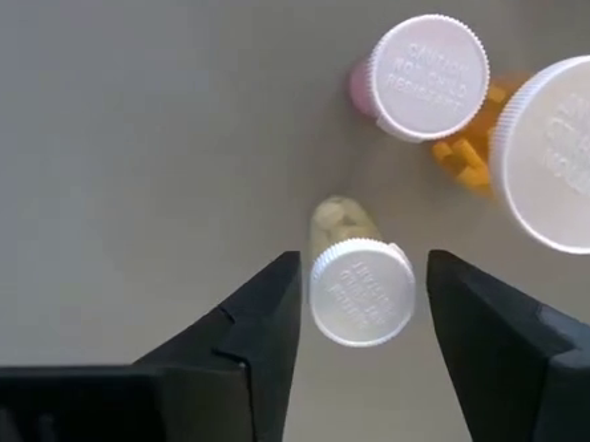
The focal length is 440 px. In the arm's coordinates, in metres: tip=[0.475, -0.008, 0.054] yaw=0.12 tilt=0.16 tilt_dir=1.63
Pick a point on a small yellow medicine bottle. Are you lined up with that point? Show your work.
Small yellow medicine bottle: pixel (360, 287)
Spot straight below the gripper: (377, 277)
Gap right in the image ≈ -0.005 m
Gap up in the image ≈ 0.001 m
Image right, in the arm's axes = (cos(yaw), sin(yaw)) = (cos(0.12), sin(0.12)) = (0.993, 0.120)
Image up, in the arm's axes = (-sin(yaw), cos(yaw)) = (-0.120, 0.993)
Move = gap right × image right + gap up × image up = -0.005 × (0.993, 0.120) + 0.001 × (-0.120, 0.993) = (-0.005, 0.000) m
Goal = tip + move = (0.475, -0.008) + (-0.005, 0.000) = (0.470, -0.008) m
Distance to move = √((-0.005)² + 0.000²) = 0.005 m
Lined up (within 0.02 m)? 0.005 < 0.02, so yes
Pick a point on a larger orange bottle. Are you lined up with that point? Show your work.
Larger orange bottle: pixel (589, 150)
Spot straight below the gripper: (377, 277)
Gap right in the image ≈ 0.044 m
Gap up in the image ≈ 0.032 m
Image right, in the arm's axes = (cos(yaw), sin(yaw)) = (cos(0.12), sin(0.12)) = (0.993, 0.120)
Image up, in the arm's axes = (-sin(yaw), cos(yaw)) = (-0.120, 0.993)
Move = gap right × image right + gap up × image up = 0.044 × (0.993, 0.120) + 0.032 × (-0.120, 0.993) = (0.040, 0.037) m
Goal = tip + move = (0.475, -0.008) + (0.040, 0.037) = (0.515, 0.029) m
Distance to move = √(0.040² + 0.037²) = 0.054 m
Lined up (within 0.02 m)? 0.054 ≥ 0.02, so no
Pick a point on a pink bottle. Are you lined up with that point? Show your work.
Pink bottle: pixel (427, 60)
Spot straight below the gripper: (377, 277)
Gap right in the image ≈ 0.008 m
Gap up in the image ≈ 0.050 m
Image right, in the arm's axes = (cos(yaw), sin(yaw)) = (cos(0.12), sin(0.12)) = (0.993, 0.120)
Image up, in the arm's axes = (-sin(yaw), cos(yaw)) = (-0.120, 0.993)
Move = gap right × image right + gap up × image up = 0.008 × (0.993, 0.120) + 0.050 × (-0.120, 0.993) = (0.002, 0.051) m
Goal = tip + move = (0.475, -0.008) + (0.002, 0.051) = (0.477, 0.043) m
Distance to move = √(0.002² + 0.051²) = 0.051 m
Lined up (within 0.02 m)? 0.051 ≥ 0.02, so no
